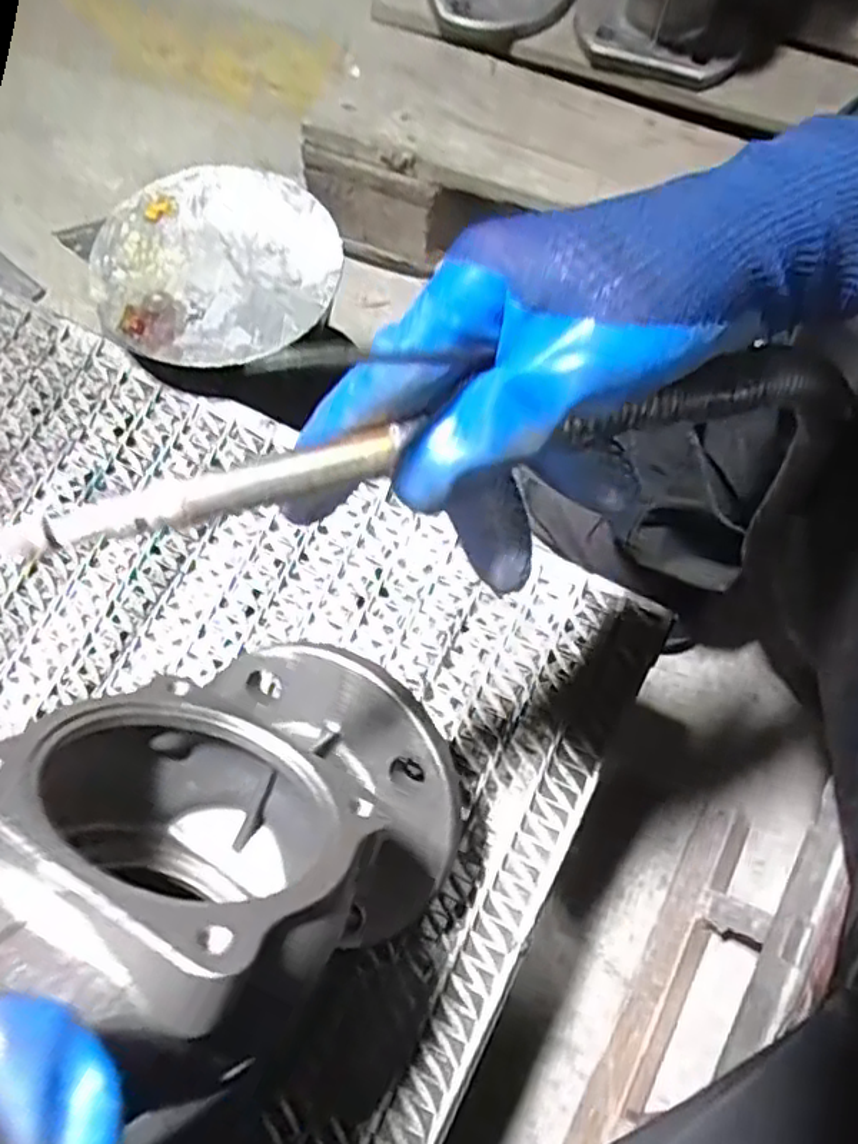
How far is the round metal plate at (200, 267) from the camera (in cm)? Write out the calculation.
Edges: (88, 265), (343, 265)
True span ≈ 17.0 cm
Span in pixels = 343 − 88 = 255 px
Focal length ≈ 830 px
Distance from the camera = focal length × true span ÷ span in pixels = 830 × 17.0 ÷ 255 = 55.3 cm
